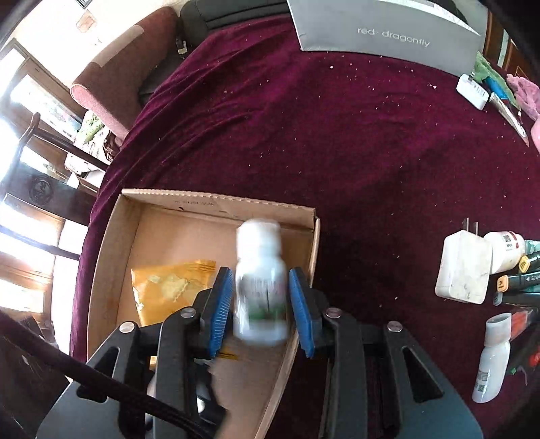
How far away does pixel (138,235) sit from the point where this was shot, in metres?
About 0.202 m
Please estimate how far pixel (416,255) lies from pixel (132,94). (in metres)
About 1.359 m
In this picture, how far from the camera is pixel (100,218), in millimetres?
About 228 mm
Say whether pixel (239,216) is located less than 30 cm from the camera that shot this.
Yep
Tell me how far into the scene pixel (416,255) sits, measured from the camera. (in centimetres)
About 12.1 cm
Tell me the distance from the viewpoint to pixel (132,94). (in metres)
About 0.865 m
